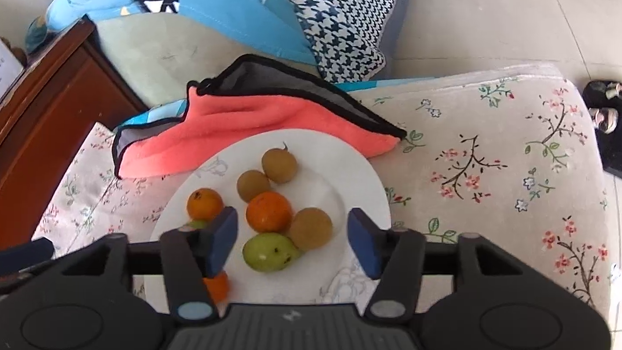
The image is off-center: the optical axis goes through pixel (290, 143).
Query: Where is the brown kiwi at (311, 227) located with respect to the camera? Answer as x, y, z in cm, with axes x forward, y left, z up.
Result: (20.3, -1.3, -5.7)
